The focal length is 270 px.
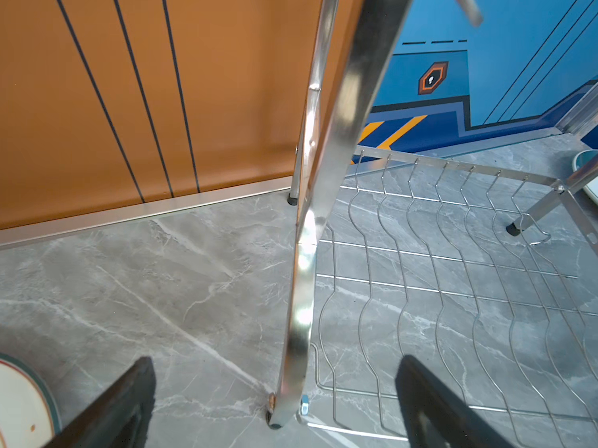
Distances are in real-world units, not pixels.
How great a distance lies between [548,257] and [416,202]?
176mm

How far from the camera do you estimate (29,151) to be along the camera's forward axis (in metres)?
0.243

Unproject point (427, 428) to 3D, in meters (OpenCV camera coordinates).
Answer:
(0.039, 0.058, 0.086)

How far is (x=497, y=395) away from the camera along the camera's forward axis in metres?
0.269

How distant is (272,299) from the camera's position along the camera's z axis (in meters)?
0.281

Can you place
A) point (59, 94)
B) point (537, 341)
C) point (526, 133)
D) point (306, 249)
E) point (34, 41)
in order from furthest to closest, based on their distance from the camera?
point (526, 133)
point (537, 341)
point (59, 94)
point (34, 41)
point (306, 249)

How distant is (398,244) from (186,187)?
0.290m

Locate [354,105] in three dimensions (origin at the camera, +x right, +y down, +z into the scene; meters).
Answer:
(0.016, -0.034, 0.082)

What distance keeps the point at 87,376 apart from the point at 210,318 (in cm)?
10.7

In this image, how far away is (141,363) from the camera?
0.275ft

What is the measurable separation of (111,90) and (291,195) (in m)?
0.217

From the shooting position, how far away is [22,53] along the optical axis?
0.191 metres

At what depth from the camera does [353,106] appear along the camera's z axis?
0.270ft

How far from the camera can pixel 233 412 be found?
0.728 feet

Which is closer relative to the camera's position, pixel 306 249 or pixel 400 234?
pixel 306 249

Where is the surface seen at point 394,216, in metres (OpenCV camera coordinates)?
(0.129, -0.010, 0.377)

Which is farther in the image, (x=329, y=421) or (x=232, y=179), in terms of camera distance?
(x=232, y=179)

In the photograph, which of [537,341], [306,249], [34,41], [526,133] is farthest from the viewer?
[526,133]

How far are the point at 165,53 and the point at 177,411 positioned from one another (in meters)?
0.291

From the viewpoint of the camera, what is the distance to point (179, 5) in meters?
0.211

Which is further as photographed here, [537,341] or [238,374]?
[537,341]

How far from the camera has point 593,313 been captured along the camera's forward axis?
1.125 feet

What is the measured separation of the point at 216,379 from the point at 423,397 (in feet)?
0.660
